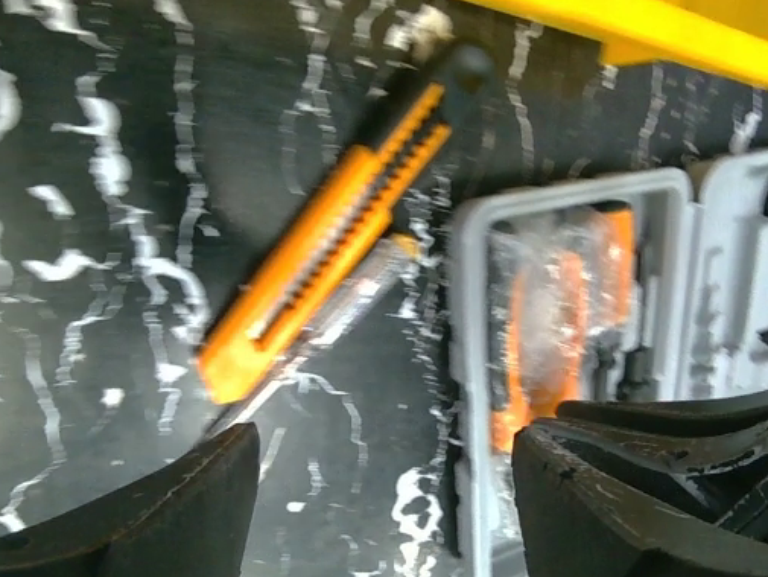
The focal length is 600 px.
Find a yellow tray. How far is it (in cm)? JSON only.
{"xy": [680, 34], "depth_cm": 19.1}
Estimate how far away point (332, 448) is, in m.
0.257
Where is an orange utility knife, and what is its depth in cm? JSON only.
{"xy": [342, 221], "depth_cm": 21.4}
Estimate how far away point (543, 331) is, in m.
0.260
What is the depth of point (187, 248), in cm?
20.4
